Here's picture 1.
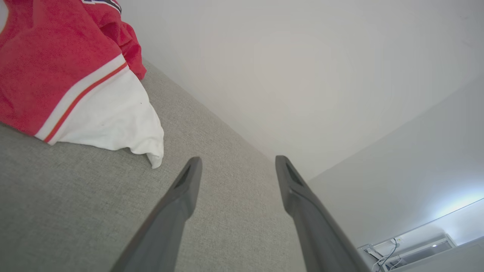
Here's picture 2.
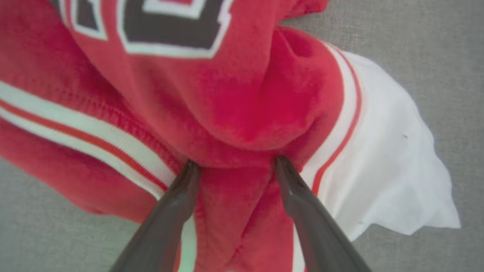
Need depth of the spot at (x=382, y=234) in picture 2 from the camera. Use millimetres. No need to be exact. 122 millimetres.
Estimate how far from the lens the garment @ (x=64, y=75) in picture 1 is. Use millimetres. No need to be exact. 150 millimetres.
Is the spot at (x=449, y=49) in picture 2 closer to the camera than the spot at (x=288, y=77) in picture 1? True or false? True.
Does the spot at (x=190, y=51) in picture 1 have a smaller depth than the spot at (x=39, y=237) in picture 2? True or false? False.
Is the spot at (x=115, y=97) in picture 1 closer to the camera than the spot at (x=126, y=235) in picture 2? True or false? False.
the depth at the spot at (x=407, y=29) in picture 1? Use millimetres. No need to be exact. 485 millimetres.
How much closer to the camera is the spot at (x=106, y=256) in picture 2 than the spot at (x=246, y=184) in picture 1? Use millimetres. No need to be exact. 183 millimetres.
